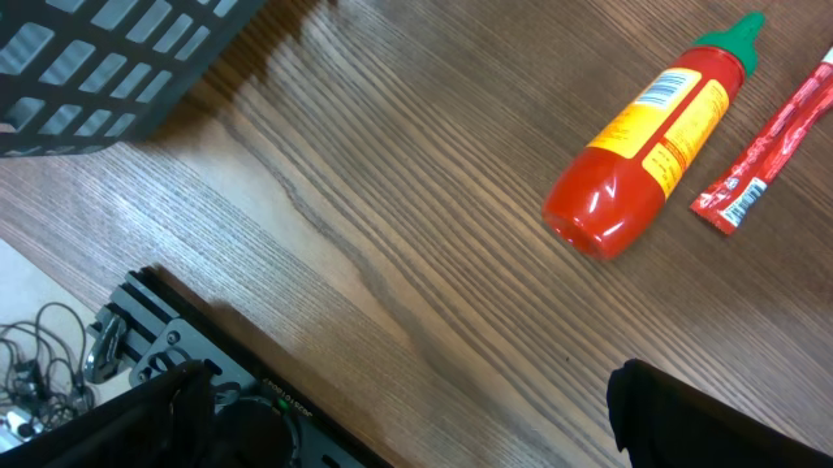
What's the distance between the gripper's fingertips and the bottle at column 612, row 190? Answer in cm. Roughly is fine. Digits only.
20
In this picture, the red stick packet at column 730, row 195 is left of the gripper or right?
right
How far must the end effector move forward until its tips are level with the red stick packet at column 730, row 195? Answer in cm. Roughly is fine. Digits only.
20
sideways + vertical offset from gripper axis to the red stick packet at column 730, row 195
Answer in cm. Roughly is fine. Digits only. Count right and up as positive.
[22, -3]
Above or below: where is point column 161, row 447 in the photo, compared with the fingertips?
below
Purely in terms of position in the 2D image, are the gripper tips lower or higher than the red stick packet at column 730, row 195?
lower
